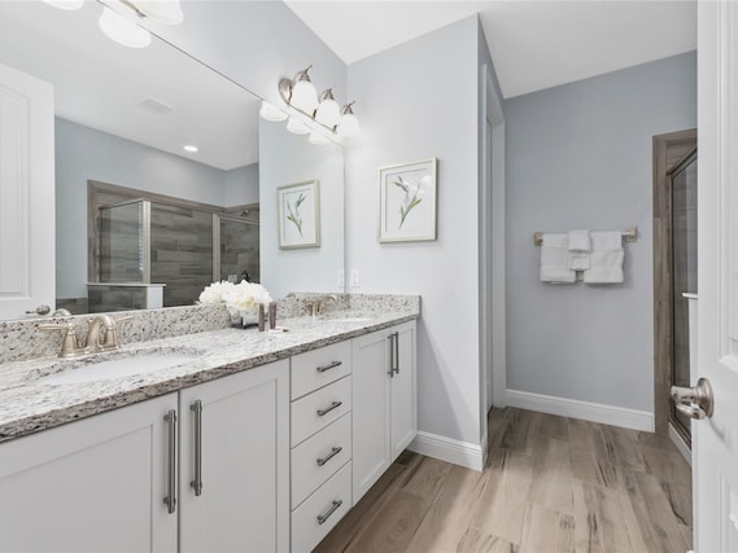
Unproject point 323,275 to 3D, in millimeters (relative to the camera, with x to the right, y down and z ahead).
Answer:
(-293, -8, 2252)

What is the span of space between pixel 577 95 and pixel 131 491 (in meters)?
3.37

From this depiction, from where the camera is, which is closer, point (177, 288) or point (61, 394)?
point (61, 394)

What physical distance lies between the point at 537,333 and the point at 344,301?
1.60 meters

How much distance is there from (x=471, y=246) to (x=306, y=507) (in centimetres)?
148

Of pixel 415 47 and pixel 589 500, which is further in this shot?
pixel 415 47

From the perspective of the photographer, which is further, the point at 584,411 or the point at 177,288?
the point at 584,411

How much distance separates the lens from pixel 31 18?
102 centimetres

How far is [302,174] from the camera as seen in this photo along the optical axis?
2.11m

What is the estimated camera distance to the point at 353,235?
2384mm

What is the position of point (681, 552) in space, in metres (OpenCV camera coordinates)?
(1.22, 1.07, 1.38)

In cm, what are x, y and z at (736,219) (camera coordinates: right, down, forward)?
(48, -8, 47)

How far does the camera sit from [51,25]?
1.05 m

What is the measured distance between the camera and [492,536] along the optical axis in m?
1.46

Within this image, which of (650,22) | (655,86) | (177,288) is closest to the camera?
(177,288)

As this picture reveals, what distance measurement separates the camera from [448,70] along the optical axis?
2075mm

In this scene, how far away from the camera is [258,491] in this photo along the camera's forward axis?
1028 mm

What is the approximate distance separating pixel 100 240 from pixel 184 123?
0.61 m

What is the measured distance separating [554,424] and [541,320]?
0.76 m

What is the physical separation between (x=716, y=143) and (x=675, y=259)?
2.37 m

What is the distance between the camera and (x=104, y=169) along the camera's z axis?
1.17m

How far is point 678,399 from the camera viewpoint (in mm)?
589

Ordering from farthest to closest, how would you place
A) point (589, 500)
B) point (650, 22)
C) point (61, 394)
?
point (650, 22)
point (589, 500)
point (61, 394)
